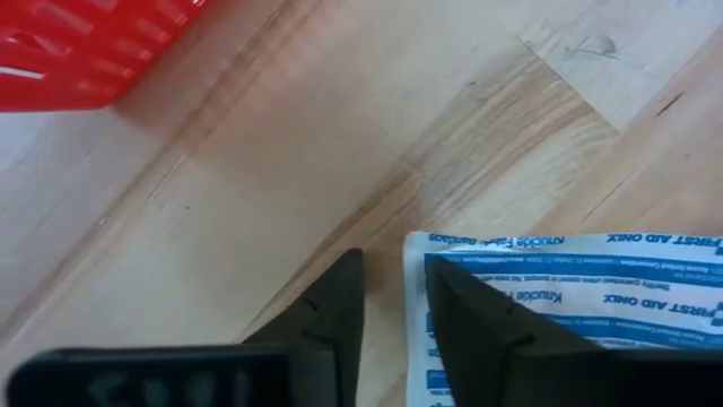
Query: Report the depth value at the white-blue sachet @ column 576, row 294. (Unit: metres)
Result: 0.10
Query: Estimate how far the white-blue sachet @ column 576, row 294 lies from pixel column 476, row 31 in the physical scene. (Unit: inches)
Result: 3
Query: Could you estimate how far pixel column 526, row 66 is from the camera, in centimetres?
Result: 11
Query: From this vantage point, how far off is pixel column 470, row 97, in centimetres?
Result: 11
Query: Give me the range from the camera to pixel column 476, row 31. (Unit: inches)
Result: 4
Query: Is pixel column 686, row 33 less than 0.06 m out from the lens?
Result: nope
